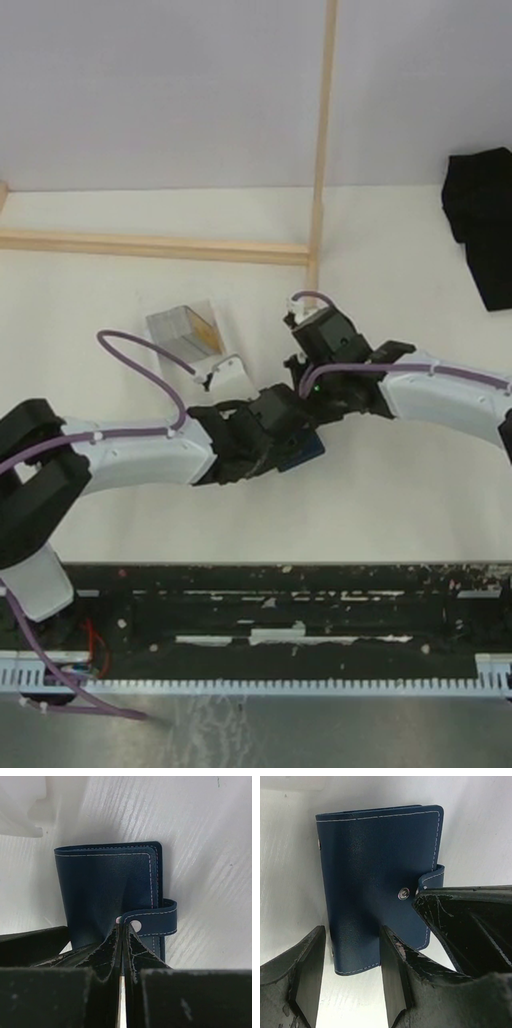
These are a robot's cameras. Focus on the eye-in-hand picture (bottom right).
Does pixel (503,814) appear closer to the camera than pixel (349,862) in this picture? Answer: nope
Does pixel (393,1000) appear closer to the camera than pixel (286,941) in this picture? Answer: yep
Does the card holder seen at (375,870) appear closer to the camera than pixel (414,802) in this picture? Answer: yep
